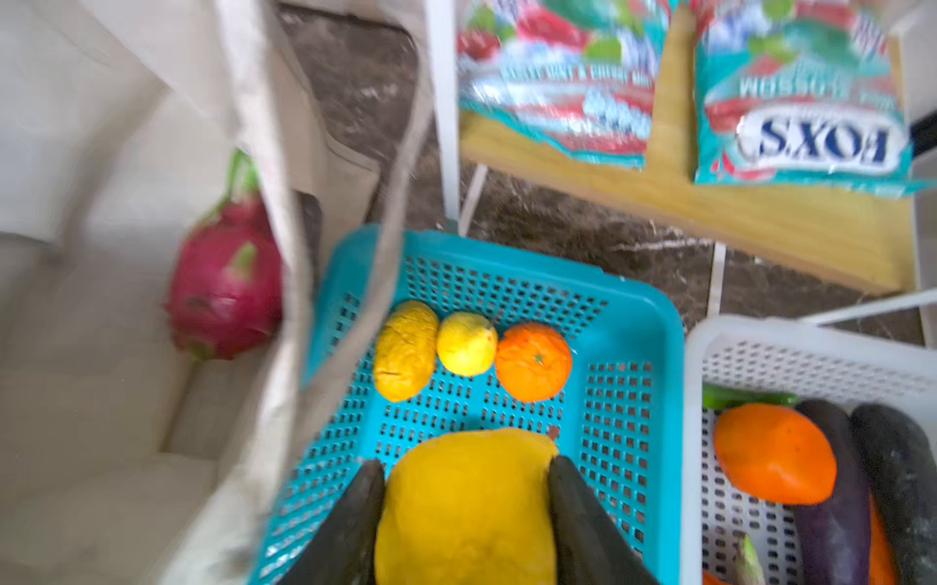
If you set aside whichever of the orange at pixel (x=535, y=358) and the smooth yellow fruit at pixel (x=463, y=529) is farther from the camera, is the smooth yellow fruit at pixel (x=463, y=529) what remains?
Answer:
Yes
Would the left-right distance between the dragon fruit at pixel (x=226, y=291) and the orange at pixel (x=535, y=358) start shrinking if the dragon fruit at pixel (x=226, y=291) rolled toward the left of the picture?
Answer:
No
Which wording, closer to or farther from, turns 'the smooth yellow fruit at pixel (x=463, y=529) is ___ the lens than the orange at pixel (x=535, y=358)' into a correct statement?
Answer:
Closer to
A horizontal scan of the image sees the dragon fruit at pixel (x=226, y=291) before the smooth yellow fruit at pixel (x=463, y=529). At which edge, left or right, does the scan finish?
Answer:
Right
